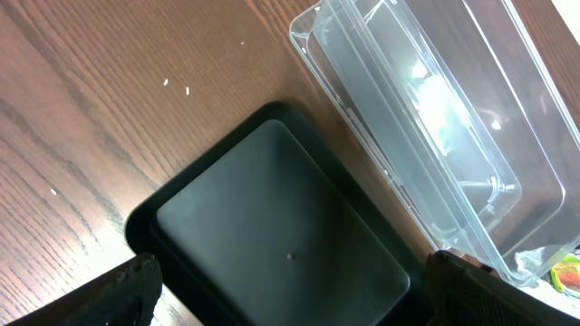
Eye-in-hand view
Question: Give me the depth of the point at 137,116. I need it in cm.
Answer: ~28 cm

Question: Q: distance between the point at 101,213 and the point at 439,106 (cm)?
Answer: ~38 cm

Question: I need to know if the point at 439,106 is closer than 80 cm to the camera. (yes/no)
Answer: Yes

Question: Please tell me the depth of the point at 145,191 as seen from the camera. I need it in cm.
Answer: ~28 cm

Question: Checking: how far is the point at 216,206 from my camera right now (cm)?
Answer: ~29 cm

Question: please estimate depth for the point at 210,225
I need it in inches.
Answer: ~11 in

